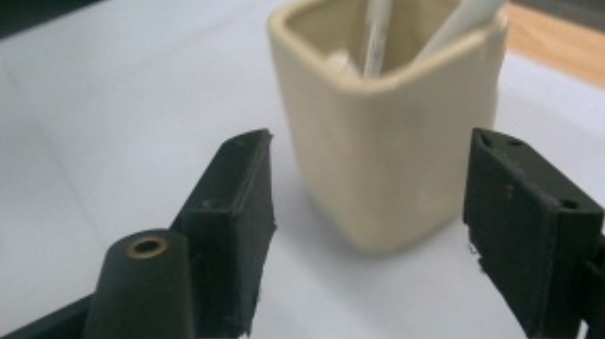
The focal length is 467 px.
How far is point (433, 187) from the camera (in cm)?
20.7
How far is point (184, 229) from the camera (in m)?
0.072
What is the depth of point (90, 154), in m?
0.316
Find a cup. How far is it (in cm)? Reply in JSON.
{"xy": [386, 125], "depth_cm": 16.8}
